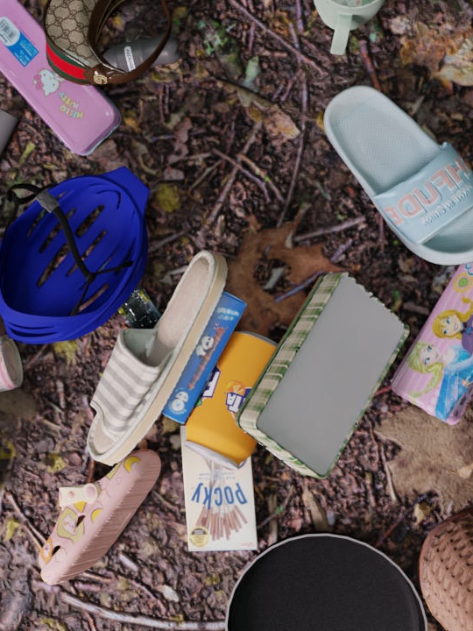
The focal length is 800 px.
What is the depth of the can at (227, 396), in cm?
89.6
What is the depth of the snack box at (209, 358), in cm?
91.3
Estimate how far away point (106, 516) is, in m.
0.905
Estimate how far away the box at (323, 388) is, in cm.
86.6
